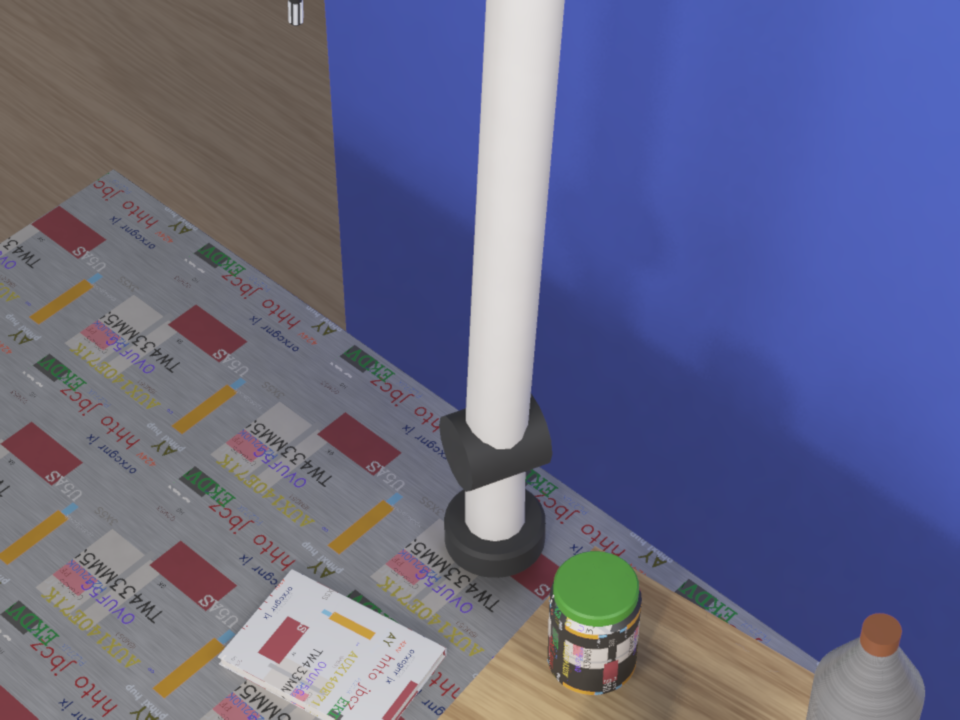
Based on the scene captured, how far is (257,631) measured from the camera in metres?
2.074

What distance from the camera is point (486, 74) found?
5.477 ft

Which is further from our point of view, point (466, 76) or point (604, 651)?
point (466, 76)

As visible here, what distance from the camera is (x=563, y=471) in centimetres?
290.2

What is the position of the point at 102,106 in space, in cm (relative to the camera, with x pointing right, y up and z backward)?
(-61.4, 41.2, -362.9)

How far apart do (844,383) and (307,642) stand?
67.9cm

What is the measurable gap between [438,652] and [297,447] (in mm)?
297

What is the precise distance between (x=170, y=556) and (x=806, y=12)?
799mm

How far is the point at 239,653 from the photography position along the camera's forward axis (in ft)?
6.749

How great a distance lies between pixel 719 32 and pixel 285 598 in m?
0.701

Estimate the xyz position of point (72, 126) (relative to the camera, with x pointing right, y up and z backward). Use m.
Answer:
(-0.657, 0.376, -3.596)

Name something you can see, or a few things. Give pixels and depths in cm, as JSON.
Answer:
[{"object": "book", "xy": [331, 654], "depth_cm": 205.6}]

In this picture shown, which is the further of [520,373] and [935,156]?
[935,156]

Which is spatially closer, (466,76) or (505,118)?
(505,118)

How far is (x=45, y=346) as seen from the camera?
2336 mm

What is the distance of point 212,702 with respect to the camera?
2.036 m

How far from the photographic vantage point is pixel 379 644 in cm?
206.4

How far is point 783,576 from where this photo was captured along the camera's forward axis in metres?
2.677
